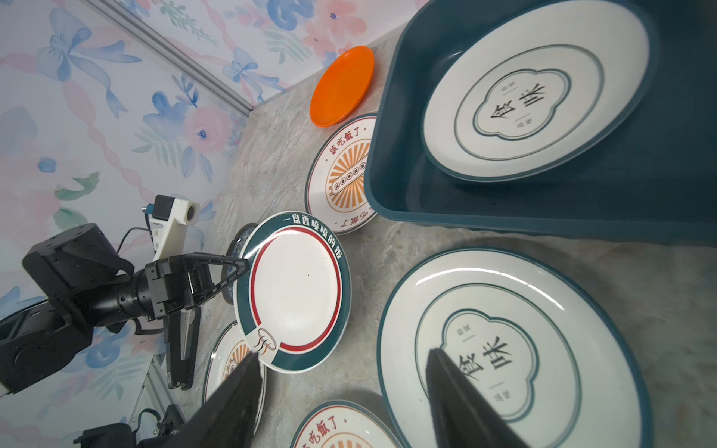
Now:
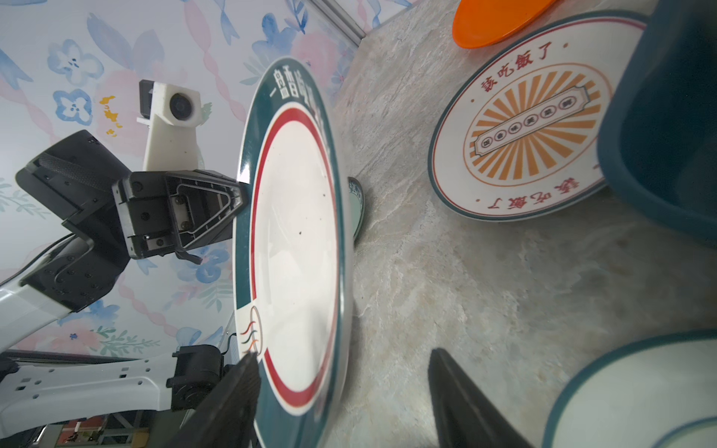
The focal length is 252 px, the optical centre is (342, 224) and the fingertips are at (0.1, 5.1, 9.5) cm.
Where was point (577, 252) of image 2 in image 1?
[384, 242]
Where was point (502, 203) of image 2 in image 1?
[347, 222]
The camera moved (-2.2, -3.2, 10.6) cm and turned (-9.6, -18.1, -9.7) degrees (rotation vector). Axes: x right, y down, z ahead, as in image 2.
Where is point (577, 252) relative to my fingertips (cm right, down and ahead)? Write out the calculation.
Match in image 1: (384, 242)
Lens distortion: small
Corrected for the turn = (384, 242) rotated by (9.6, 18.1, 9.7) degrees = (473, 214)
Disparity in x = 473 - 577 = -104 px
Pixels from centre = 473 - 342 = 131 px
Depth = (focal length * move right - pixels from centre * move ahead) / disparity = (252 * (-2.2) - 131 * 10.6) / (-104) = (-554.4 - 1388.6) / (-104) = -1943 / (-104) = 18.7 cm
Right of the camera: about 17.6 cm
Down from the camera: about 1.9 cm
From the fingertips = (right, down, depth) - fingertips = (17.6, 1.9, 18.7) - (0.1, 5.1, 9.5) = (17.5, -3.2, 9.2) cm
Would closing now pinch that exact spot? no
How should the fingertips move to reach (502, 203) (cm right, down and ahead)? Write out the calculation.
Match in image 1: (347, 222)
Lens distortion: small
Corrected for the turn = (347, 222) rotated by (9.6, 18.1, 9.7) degrees = (435, 186)
Disparity in x = 435 - 502 = -67 px
Pixels from centre = 435 - 342 = 93 px
Depth = (focal length * move right - pixels from centre * move ahead) / disparity = (252 * (-2.2) - 93 * 10.6) / (-67) = (-554.4 - 985.8) / (-67) = -1540.2 / (-67) = 23.0 cm
Right of the camera = (x - centre x) * depth / focal length = (502 - 342) * 23.0 / 252 = 14.6 cm
Down from the camera = (y - centre y) * depth / focal length = (203 - 224) * 23.0 / 252 = -1.9 cm
From the fingertips = (right, down, depth) - fingertips = (14.6, -1.9, 23.0) - (0.1, 5.1, 9.5) = (14.5, -7.0, 13.5) cm
Would closing now pinch that exact spot? no
